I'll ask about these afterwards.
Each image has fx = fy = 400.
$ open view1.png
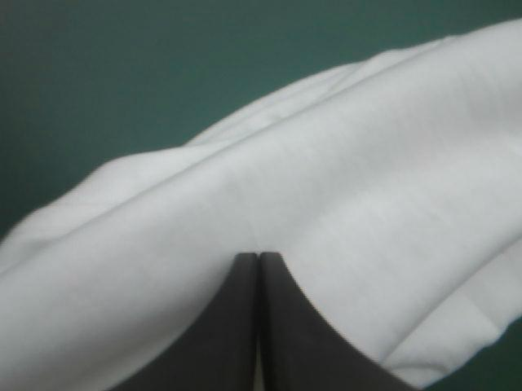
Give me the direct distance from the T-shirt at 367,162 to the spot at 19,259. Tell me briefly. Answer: approx 11.5 centimeters
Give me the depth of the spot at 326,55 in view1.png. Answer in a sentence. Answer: I'd say 17.2 centimeters.
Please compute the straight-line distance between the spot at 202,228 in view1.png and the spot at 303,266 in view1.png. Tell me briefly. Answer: Around 3.6 centimeters, point to point.
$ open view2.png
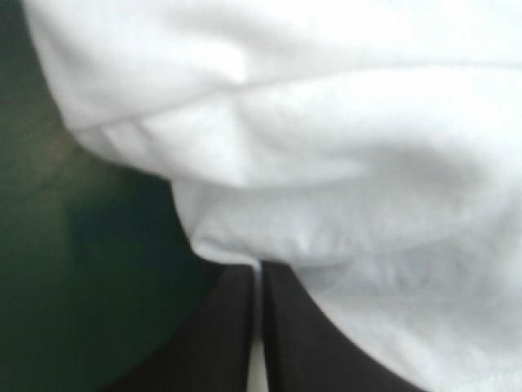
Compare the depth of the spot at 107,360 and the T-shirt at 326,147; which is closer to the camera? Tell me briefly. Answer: The T-shirt at 326,147, by the look of it.
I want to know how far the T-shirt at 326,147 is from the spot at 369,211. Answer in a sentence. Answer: It's about 2.2 centimeters.
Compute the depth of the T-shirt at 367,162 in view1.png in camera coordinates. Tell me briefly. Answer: Looks like 13.8 centimeters.
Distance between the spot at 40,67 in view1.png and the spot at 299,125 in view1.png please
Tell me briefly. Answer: Around 9.0 centimeters.
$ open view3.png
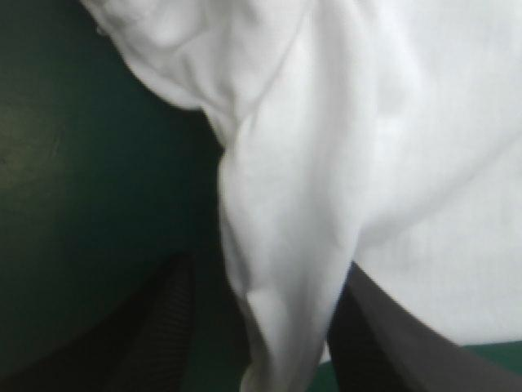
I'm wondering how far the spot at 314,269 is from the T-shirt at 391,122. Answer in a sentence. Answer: The distance is about 4.5 centimeters.
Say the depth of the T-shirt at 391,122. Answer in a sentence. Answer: Its depth is about 10.8 centimeters.
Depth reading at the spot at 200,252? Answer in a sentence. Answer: The camera is 12.0 centimeters from the spot at 200,252.
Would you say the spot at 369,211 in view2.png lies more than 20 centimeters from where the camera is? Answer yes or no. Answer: no
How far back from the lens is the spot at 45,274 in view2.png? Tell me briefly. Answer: Estimated at 11.3 centimeters.
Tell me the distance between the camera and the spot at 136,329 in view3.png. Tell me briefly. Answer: 7.8 centimeters from the camera.
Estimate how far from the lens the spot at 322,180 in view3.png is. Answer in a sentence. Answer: That's 8.8 centimeters.
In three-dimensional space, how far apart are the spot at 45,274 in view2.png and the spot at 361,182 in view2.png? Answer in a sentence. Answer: They're about 9.1 centimeters apart.
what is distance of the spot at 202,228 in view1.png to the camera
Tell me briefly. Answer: 12.2 centimeters from the camera.
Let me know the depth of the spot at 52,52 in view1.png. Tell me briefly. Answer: Roughly 14.1 centimeters.
